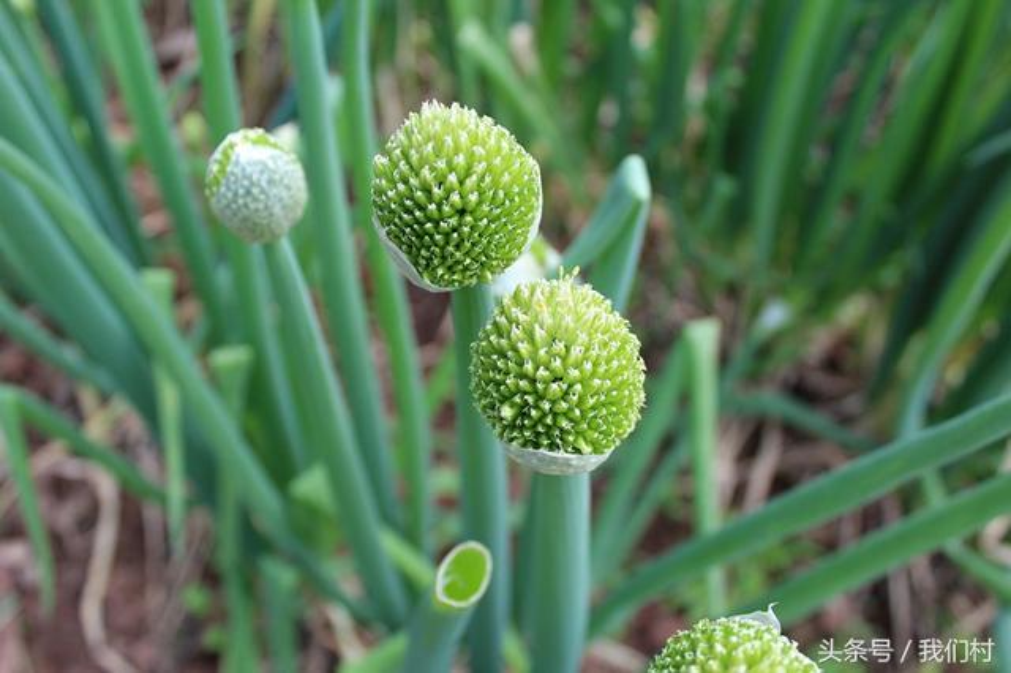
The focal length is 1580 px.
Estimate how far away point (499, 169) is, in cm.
32.7
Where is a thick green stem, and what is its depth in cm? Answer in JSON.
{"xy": [335, 436], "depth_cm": 43.3}
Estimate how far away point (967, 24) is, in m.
0.51
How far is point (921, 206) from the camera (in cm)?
55.9
